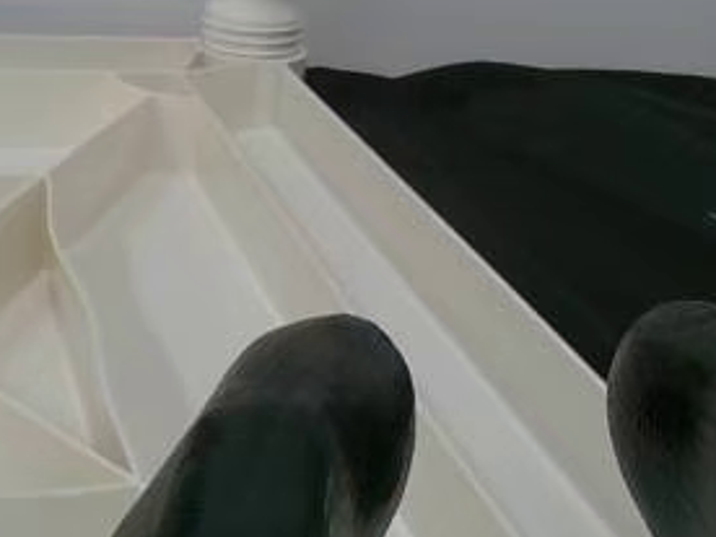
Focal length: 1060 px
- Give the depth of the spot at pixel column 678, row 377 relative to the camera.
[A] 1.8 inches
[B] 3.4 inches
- B
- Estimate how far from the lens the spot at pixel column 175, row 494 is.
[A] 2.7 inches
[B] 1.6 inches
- A
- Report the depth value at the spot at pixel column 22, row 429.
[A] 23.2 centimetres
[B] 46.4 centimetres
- A
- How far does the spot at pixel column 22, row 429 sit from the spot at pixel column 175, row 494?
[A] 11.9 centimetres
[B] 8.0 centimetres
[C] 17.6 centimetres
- C
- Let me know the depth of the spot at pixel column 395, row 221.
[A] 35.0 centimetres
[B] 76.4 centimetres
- A
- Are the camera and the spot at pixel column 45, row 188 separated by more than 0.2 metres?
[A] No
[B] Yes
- B
